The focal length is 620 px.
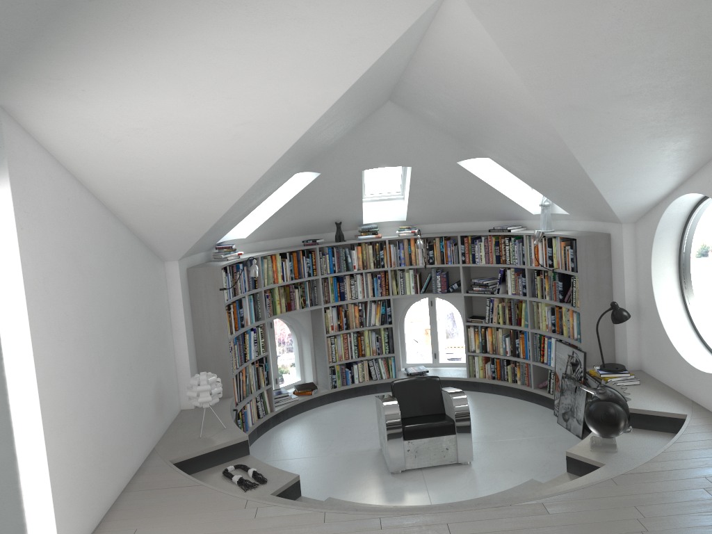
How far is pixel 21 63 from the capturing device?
9.62 feet

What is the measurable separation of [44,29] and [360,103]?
90.2 inches

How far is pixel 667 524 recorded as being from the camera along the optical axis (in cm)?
348

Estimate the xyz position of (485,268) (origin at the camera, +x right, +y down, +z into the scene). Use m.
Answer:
(1.68, 0.25, 7.99)

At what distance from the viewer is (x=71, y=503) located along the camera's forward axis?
3.67 m

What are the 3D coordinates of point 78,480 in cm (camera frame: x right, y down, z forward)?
(-170, 142, 377)

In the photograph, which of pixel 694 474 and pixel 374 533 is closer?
pixel 374 533

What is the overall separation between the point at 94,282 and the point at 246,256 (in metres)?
2.79

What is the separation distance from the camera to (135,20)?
2.72m

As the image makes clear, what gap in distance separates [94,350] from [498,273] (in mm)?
5193

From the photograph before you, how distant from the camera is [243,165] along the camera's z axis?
414 centimetres

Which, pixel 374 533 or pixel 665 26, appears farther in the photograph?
pixel 374 533

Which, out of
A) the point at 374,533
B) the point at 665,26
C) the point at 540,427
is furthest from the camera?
the point at 540,427

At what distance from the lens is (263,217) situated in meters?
7.13

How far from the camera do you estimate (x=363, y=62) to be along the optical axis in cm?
316

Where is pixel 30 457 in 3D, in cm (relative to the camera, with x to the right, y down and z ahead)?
(-180, 116, 341)

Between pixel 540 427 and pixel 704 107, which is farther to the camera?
pixel 540 427

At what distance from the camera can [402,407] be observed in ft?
20.5

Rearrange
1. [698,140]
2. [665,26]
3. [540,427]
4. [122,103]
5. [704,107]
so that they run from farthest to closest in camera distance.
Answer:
[540,427] > [698,140] > [704,107] > [122,103] > [665,26]

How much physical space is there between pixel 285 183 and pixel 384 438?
2954mm

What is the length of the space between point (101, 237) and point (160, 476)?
6.03ft

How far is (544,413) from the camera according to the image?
7.04 m

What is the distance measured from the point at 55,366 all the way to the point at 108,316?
871 mm
